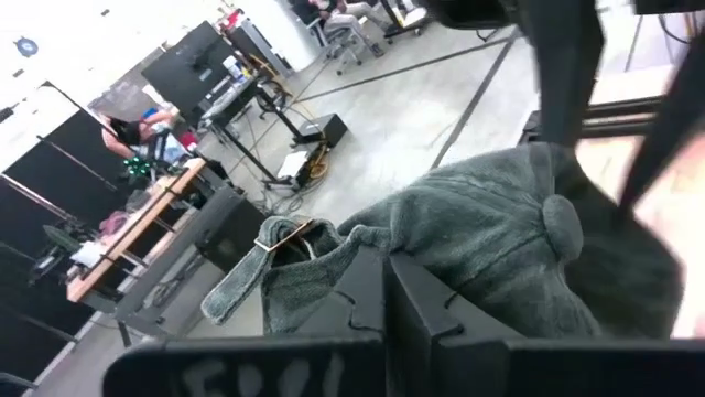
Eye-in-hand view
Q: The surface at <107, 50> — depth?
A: 3849 millimetres
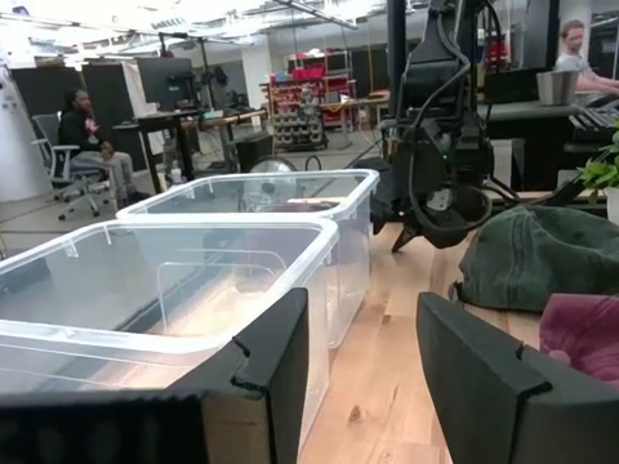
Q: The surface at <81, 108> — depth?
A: 3890 millimetres
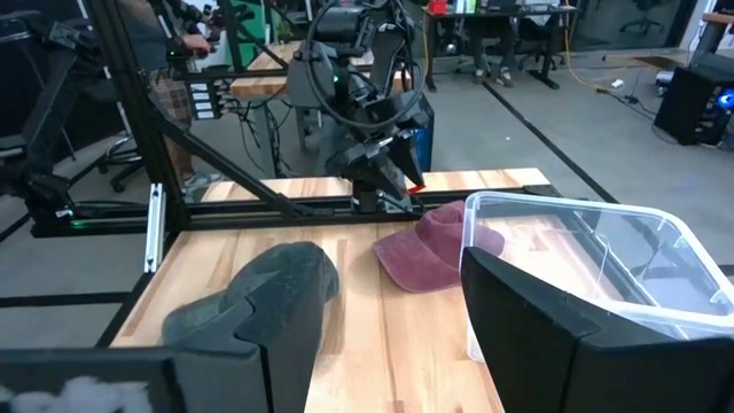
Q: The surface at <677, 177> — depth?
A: 2498 millimetres
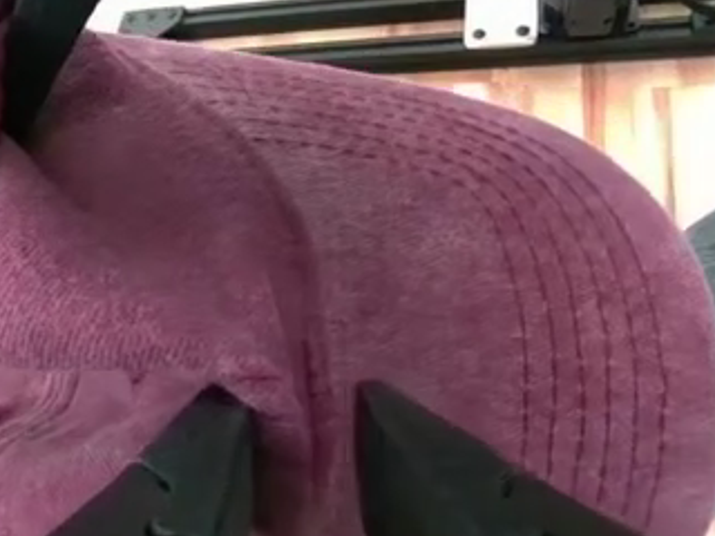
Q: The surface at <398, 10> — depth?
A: 597 millimetres
